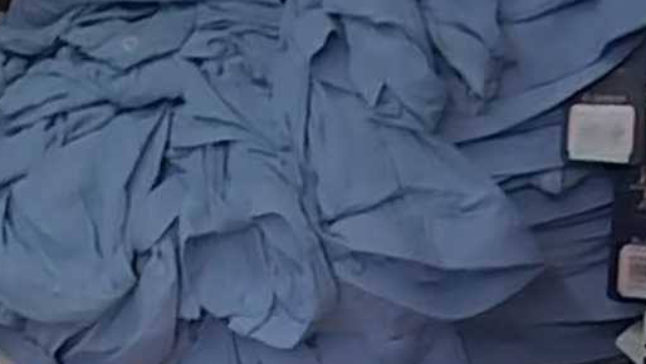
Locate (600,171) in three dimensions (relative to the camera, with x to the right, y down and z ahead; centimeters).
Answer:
(15.8, -0.6, 56.1)

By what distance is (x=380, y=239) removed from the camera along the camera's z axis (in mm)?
524

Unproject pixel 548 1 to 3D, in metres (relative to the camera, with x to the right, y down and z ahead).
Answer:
(0.123, -0.098, 0.532)

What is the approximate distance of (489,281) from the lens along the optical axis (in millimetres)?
542

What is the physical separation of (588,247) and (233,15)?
0.845 ft

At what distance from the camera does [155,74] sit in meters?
0.546

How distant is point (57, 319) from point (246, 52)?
18.4 centimetres

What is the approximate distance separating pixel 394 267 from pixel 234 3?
0.179m

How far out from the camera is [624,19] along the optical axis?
0.518 metres

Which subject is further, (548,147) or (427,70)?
(548,147)

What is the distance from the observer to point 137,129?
1.776 ft

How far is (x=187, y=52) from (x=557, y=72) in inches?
8.10

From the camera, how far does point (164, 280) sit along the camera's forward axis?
525 millimetres

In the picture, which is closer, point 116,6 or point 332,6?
point 332,6

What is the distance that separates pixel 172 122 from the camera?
549 millimetres

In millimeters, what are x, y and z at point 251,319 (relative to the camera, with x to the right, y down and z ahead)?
(-39, 75, 526)

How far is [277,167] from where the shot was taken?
1.725 feet

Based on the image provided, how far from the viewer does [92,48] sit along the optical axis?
0.553 meters

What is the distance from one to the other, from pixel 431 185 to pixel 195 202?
0.421 feet

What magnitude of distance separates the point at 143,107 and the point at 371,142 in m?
0.135
